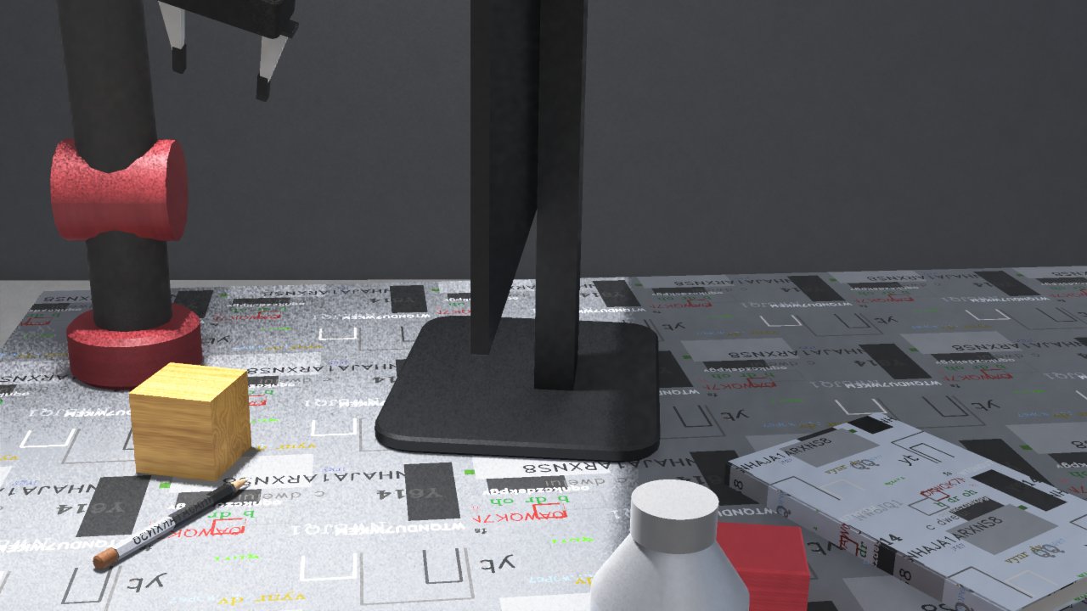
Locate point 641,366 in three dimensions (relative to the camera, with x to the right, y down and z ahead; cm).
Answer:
(6.5, 4.0, 86.3)

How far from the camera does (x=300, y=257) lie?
10.965ft

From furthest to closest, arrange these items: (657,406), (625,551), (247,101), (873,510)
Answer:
(247,101) → (657,406) → (873,510) → (625,551)

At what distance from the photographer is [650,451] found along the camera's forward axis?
29.48 inches

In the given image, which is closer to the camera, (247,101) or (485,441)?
(485,441)

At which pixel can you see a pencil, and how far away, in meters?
(166, 524), 0.654 meters

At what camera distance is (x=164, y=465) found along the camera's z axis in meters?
0.716

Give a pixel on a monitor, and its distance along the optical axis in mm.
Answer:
(508, 188), 617 mm

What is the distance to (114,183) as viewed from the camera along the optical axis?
799 millimetres

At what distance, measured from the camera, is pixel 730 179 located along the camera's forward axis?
334.8 cm

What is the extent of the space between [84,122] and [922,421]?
54.9cm

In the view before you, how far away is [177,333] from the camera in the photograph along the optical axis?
0.839 meters

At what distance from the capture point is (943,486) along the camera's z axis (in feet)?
2.272

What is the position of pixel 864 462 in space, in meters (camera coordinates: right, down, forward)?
(0.179, 0.087, 0.720)

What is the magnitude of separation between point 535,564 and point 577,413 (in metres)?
0.165

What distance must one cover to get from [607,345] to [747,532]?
1.080ft

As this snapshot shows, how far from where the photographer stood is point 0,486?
70.2cm

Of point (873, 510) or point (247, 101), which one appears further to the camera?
point (247, 101)

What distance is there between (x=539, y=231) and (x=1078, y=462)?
1.131 ft
